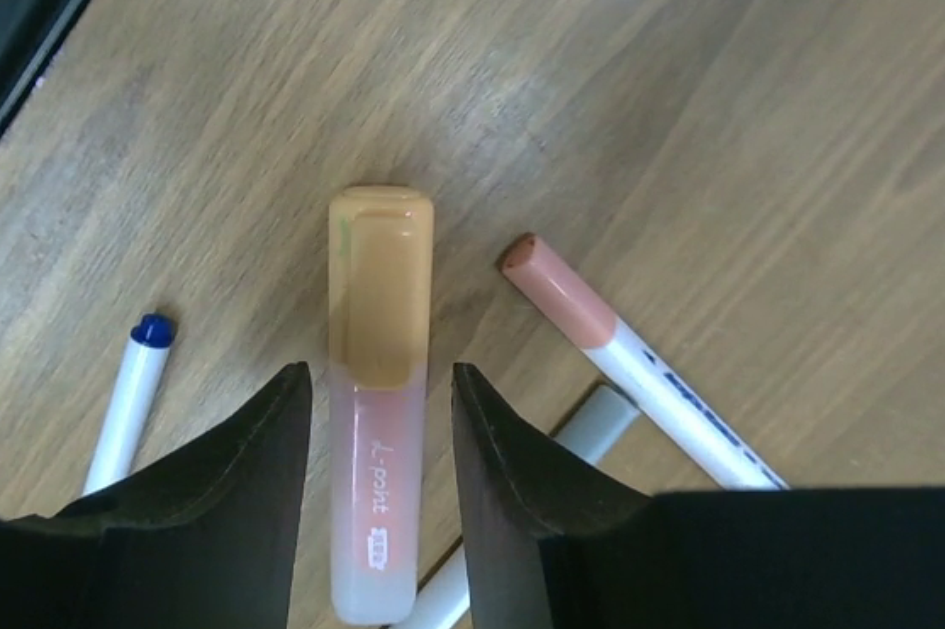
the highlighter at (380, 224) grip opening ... 1 inch
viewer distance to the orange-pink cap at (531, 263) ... 6 inches
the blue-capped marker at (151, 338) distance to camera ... 6 inches
